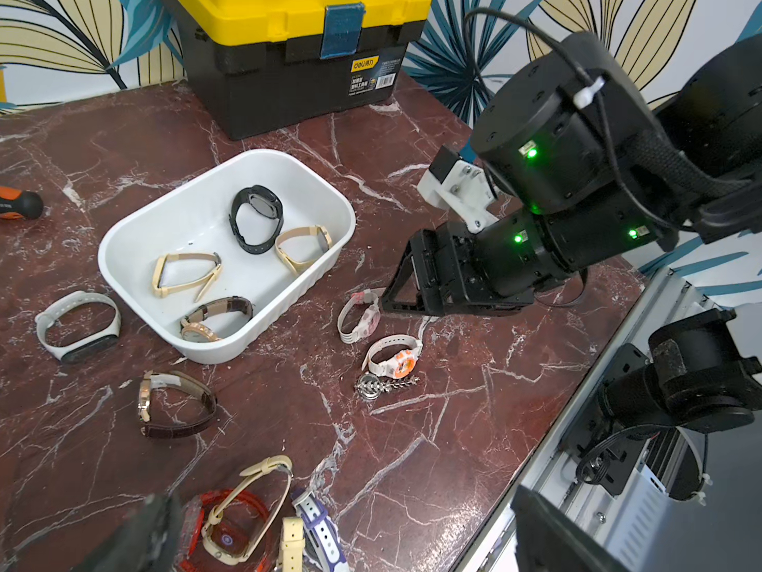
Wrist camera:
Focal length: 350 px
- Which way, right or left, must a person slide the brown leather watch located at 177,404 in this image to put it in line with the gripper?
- right
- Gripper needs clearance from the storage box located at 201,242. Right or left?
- right
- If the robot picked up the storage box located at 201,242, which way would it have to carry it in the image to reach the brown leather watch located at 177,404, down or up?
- down
